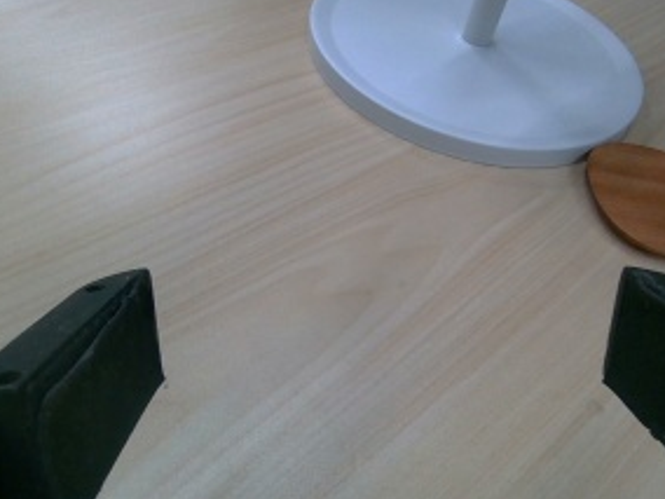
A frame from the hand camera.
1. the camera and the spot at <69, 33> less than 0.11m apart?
no
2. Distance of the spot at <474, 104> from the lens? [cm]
27.2cm
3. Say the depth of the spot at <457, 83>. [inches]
11.1in
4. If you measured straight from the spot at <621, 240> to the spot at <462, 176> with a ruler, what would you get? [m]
0.080m
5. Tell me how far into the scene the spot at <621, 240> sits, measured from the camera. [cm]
23.9cm
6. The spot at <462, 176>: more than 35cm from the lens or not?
no
